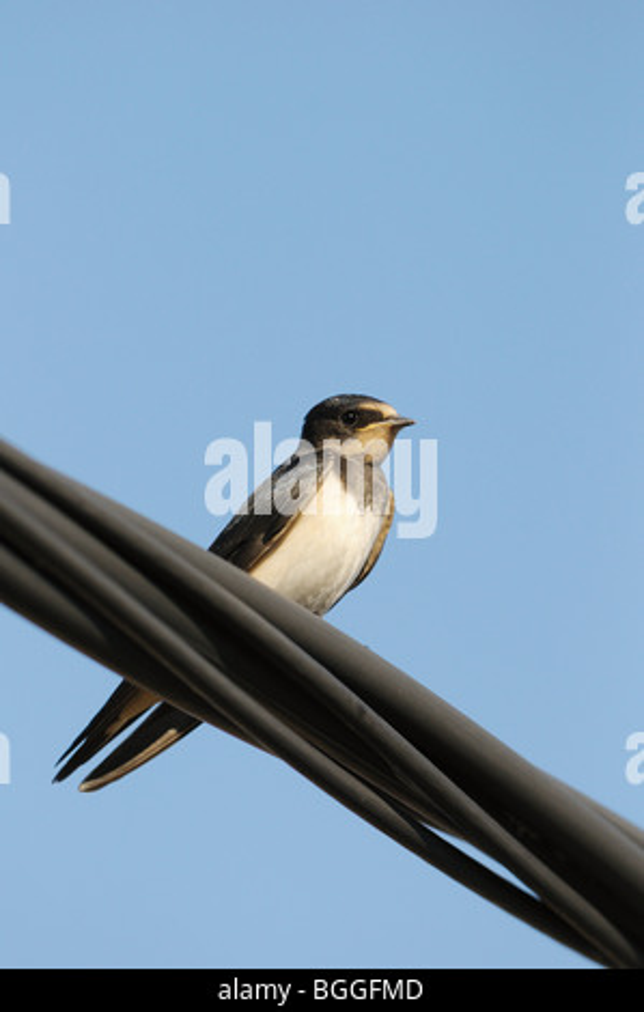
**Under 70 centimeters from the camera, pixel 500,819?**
Yep.

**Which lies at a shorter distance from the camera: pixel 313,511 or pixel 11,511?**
Pixel 11,511.

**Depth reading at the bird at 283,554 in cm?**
65.6 centimeters.

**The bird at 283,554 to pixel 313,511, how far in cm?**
1.6 centimeters.

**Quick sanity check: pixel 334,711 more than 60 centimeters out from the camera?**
Nope.

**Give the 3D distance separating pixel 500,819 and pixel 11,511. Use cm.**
9.8 centimeters.

